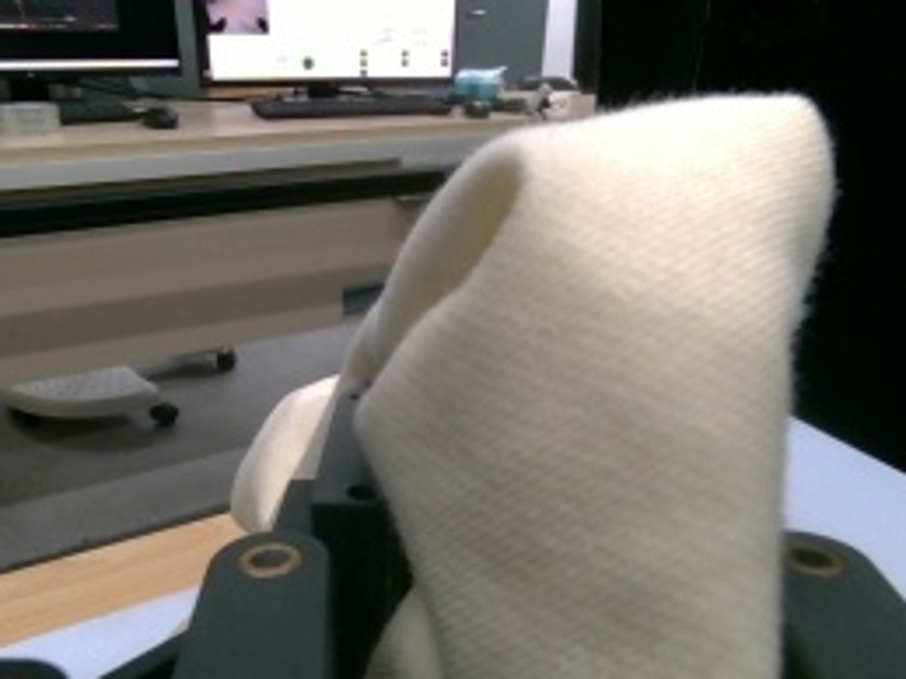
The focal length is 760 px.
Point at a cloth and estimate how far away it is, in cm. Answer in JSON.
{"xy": [613, 327], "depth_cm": 5.9}
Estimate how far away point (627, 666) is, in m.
0.061
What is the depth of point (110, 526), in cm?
153.9
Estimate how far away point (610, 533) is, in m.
0.061
